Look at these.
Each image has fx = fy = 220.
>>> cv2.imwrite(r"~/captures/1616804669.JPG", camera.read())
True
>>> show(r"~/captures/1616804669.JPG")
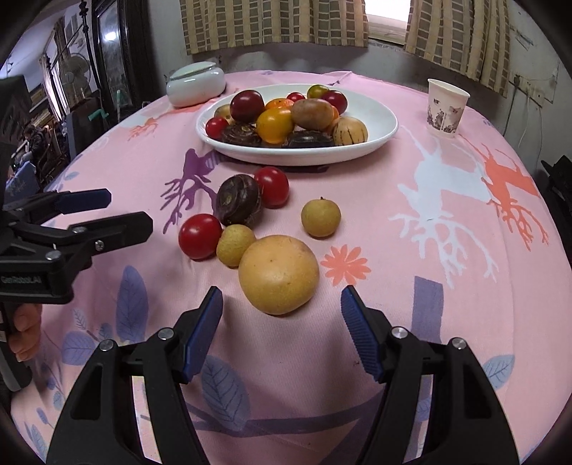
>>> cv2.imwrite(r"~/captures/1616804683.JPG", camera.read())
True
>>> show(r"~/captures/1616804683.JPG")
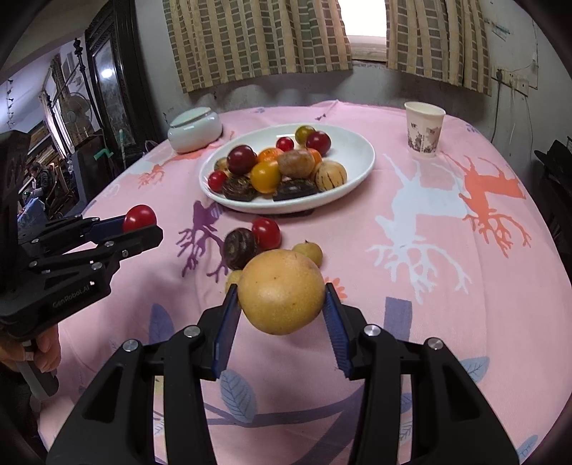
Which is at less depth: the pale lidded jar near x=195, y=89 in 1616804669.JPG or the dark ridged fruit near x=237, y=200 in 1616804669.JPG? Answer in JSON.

{"estimate": "dark ridged fruit"}

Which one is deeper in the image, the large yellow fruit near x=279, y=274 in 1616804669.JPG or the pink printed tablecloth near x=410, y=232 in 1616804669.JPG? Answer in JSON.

{"estimate": "pink printed tablecloth"}

